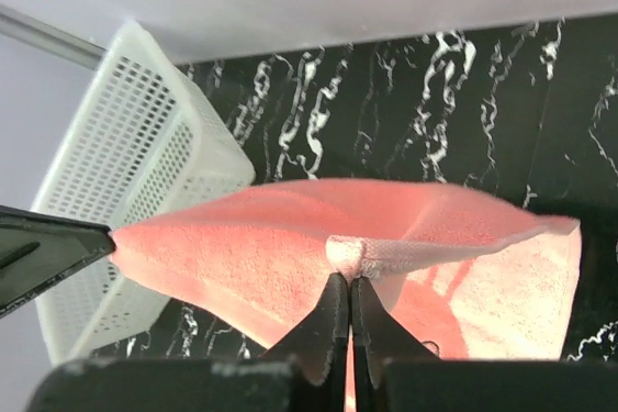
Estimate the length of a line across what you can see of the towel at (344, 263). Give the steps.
Real span ≈ 28.1 cm
Edges: (116, 250), (577, 278)
Span in pixels = √((577 - 116)² + (278 - 250)²) = 462 px
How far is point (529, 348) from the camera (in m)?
0.29
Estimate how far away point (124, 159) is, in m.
0.60
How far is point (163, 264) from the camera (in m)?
0.22
